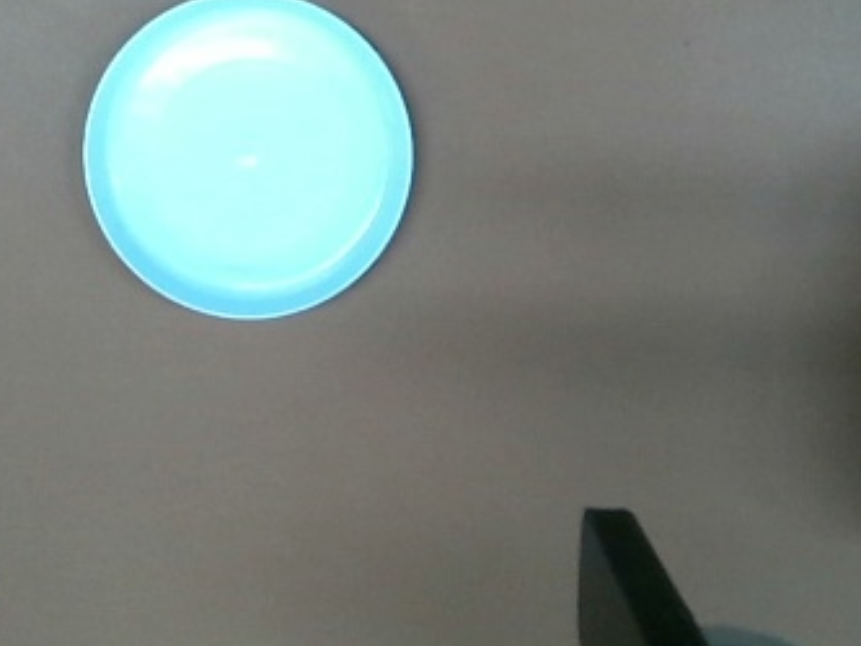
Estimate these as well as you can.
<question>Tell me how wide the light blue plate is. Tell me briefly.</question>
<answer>Just about 185 mm.</answer>
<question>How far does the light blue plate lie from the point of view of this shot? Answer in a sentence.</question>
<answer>I'd estimate 576 mm.</answer>
